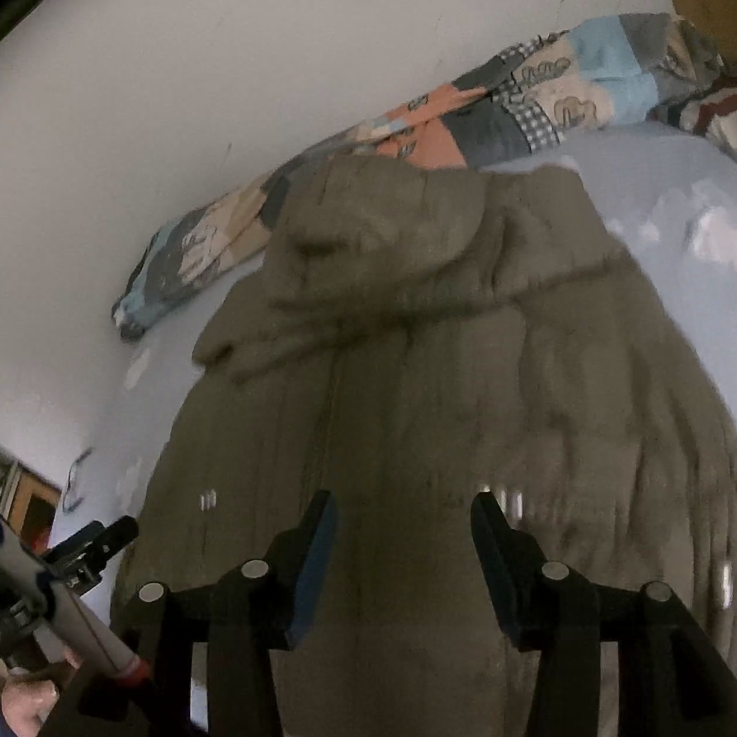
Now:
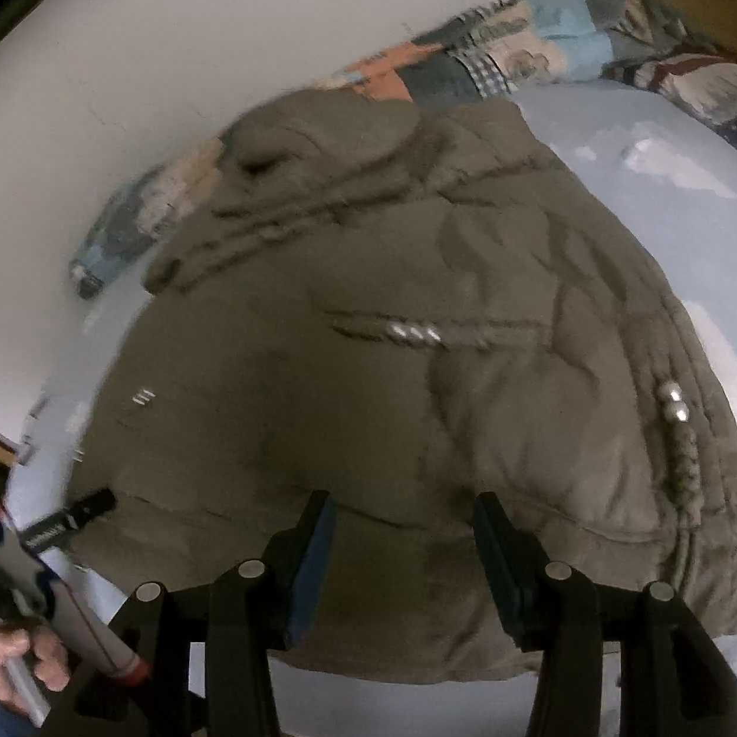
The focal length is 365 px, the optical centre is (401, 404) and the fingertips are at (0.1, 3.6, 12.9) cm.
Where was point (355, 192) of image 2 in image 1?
[422, 298]
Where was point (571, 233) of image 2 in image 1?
[652, 380]
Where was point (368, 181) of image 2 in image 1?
[435, 284]
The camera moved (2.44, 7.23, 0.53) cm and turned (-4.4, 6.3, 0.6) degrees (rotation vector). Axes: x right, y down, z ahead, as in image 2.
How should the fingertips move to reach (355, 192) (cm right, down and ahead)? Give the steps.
Same point in image 1: (422, 298)
Lens distortion: too large to triangulate
Estimated depth ≈ 25.9 cm
Right of the camera ≈ -3.8 cm
Down from the camera ≈ -17.3 cm
From the fingertips = (right, down, depth) - fingertips = (-3.8, -17.3, 25.9) - (0.1, 3.6, 12.9) = (-3.9, -20.9, 13.0) cm
Between the fingers? no
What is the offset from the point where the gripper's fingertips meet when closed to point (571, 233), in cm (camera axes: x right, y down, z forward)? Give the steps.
Same point in image 1: (652, 380)
Lens distortion: too large to triangulate
Estimated depth ≈ 18.5 cm
Right of the camera ≈ 10.3 cm
Down from the camera ≈ -10.3 cm
From the fingertips = (right, down, depth) - fingertips = (10.3, -10.3, 18.5) - (0.1, 3.6, 12.9) = (10.2, -13.9, 5.6) cm
Between the fingers? no
